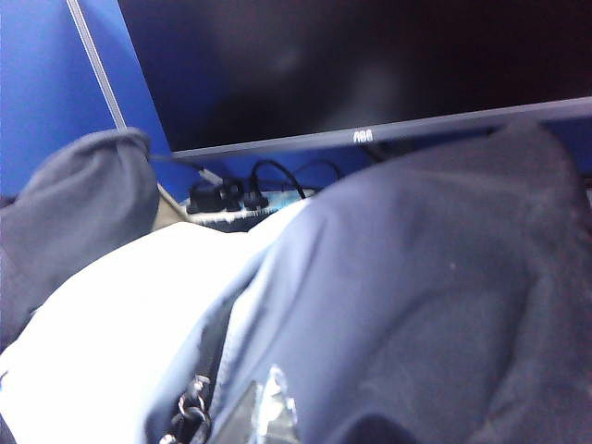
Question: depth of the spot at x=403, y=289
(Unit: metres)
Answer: Approx. 0.193 metres

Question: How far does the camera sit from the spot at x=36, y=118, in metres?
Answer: Approx. 0.694 metres

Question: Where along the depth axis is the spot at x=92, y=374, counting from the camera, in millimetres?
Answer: Approx. 262 millimetres

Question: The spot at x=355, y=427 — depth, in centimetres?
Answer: Approx. 15.2 centimetres

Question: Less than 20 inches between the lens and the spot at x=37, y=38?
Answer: Nope

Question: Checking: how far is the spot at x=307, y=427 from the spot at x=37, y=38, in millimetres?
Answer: Approx. 795 millimetres

